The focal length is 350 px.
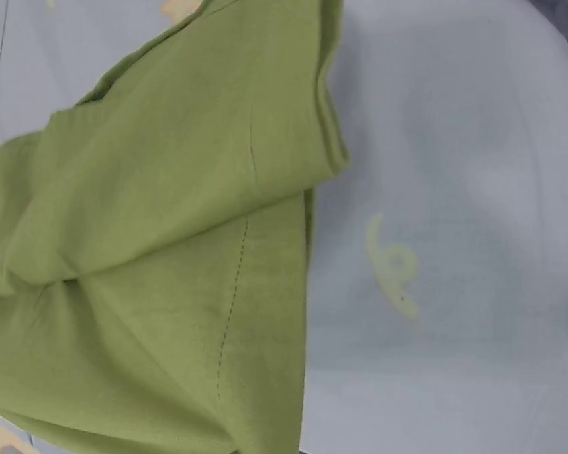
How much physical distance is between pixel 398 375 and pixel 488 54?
0.527 feet

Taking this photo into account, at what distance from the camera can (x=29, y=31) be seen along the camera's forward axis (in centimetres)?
32.6

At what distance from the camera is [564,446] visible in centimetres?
12.2

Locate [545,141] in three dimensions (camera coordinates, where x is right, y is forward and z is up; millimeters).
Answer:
(116, 134, 41)

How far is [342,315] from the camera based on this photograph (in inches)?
6.84

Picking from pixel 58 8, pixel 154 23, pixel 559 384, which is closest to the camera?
pixel 559 384

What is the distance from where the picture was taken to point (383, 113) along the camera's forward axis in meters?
0.166

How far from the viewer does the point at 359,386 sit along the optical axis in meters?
0.169

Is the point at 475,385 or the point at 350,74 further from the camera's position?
the point at 350,74

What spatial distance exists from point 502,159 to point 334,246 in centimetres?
8.9

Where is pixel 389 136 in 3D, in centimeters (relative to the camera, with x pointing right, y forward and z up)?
(5.1, 16.4, 4.4)

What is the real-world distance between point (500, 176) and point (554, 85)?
1.99 inches

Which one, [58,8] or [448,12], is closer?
[448,12]

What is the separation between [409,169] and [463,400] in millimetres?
115

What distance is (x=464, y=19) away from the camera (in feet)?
0.487

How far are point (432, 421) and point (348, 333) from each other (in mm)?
64

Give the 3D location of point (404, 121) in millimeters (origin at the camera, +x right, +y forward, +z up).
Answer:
(57, 161, 51)

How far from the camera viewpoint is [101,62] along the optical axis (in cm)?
25.9

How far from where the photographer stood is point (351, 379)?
17.1 centimetres

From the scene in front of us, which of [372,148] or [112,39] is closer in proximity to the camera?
[372,148]

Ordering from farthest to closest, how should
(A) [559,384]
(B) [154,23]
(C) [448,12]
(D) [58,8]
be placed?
(D) [58,8]
(B) [154,23]
(C) [448,12]
(A) [559,384]

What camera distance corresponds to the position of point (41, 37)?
12.26 inches

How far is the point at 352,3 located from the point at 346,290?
0.502 ft
